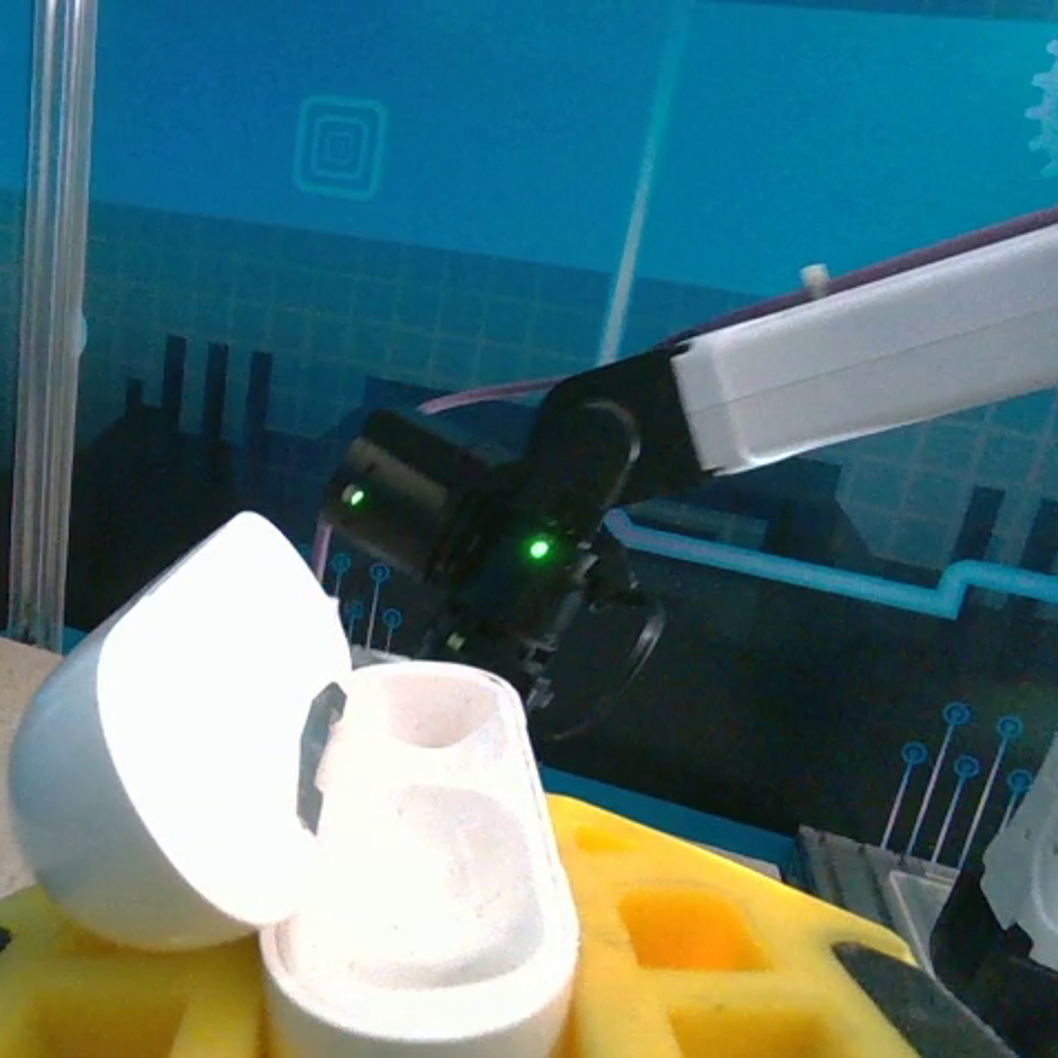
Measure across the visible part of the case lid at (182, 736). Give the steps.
True size ≈ 2.5 cm
Edges: (96, 630), (305, 885)
Size in the image = √((305 - 96)² + (885 - 630)²) = 330 px
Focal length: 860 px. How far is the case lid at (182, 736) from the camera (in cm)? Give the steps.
Distance from the camera = focal length · true size / size in the image = 860 · 2.5 / 330 = 6.5 cm
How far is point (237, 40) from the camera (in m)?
0.705
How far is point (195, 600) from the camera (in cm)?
7.5
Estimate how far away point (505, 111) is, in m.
0.656
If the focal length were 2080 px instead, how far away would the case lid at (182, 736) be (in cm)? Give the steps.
Distance from the camera = focal length · true size / size in the image = 2080 · 2.5 / 330 = 15.8 cm
